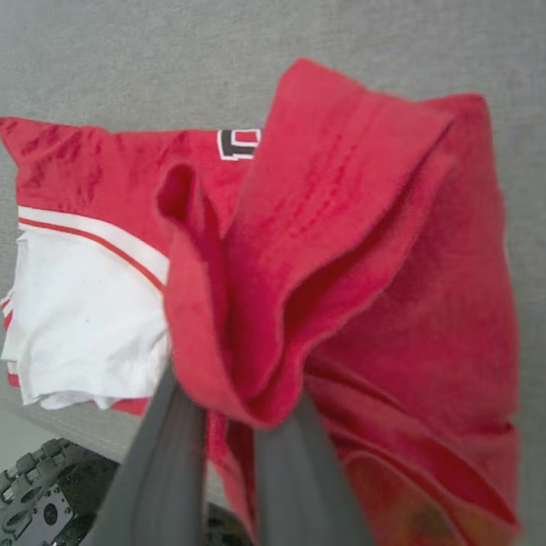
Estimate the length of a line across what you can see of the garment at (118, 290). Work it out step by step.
Physical size ≈ 15.9 cm
Opposite edges: (113, 403), (127, 132)
Apparent size = √((127 − 113)² + (403 − 132)²) = 271 px
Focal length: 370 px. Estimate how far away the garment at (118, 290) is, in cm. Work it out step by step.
Distance = focal length × physical size ÷ apparent size = 370 × 15.9 ÷ 271 = 21.7 cm
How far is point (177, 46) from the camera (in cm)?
24.7
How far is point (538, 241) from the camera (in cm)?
14.0
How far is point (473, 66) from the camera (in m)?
0.161
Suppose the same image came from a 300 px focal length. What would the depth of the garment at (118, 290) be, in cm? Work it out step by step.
Distance = focal length × physical size ÷ apparent size = 300 × 15.9 ÷ 271 = 17.6 cm
